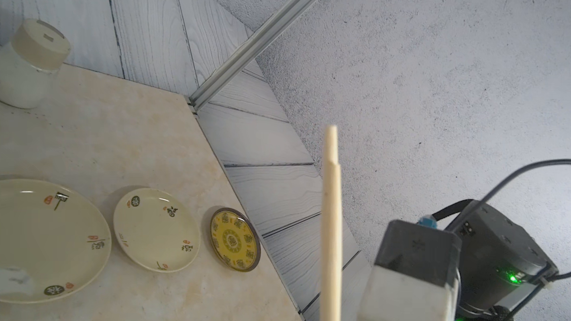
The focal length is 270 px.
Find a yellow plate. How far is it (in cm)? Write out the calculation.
Location: (233, 233)
Opposite edges: (223, 208), (246, 271)
Span in the image = sqrt((246 - 223)^2 + (271 - 208)^2) = 67 px
Actual span ≈ 14.5 cm
Distance = focal length * actual span / span in the image = 270 * 14.5 / 67 = 58.4 cm
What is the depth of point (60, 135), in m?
0.41
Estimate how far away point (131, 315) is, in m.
0.38
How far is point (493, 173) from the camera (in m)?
0.61
